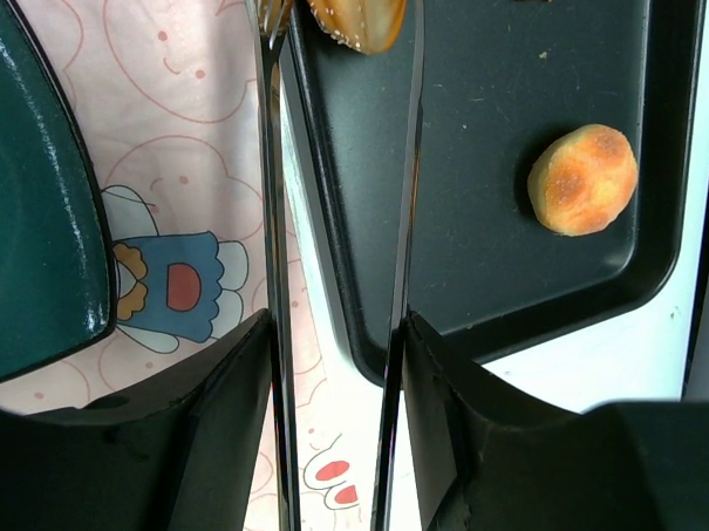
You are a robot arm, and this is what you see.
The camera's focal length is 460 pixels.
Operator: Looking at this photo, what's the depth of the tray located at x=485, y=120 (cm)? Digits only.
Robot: 26.2
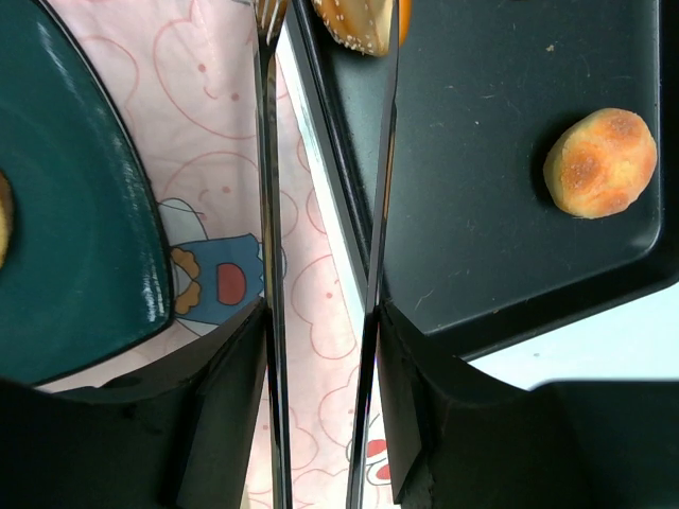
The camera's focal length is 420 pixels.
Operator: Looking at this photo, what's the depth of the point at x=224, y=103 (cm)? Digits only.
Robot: 21.9
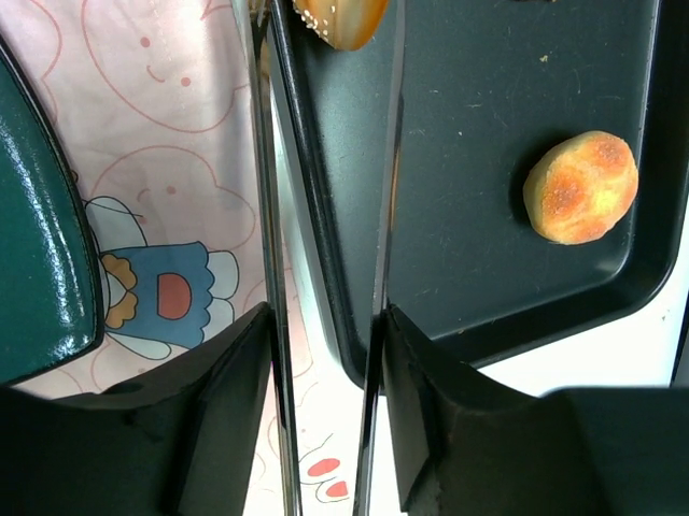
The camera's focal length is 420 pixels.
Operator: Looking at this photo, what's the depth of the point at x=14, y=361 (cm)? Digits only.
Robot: 18.9
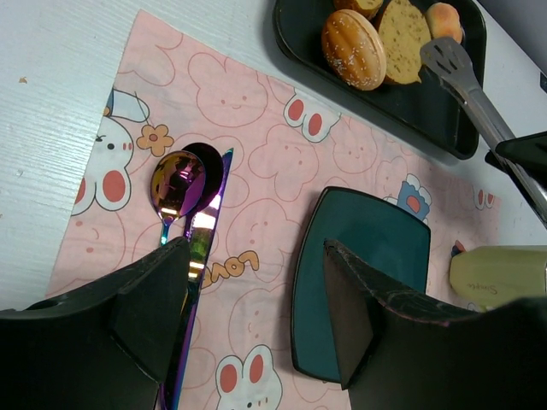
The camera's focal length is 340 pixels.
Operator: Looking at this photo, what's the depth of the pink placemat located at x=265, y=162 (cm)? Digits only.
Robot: 30.7
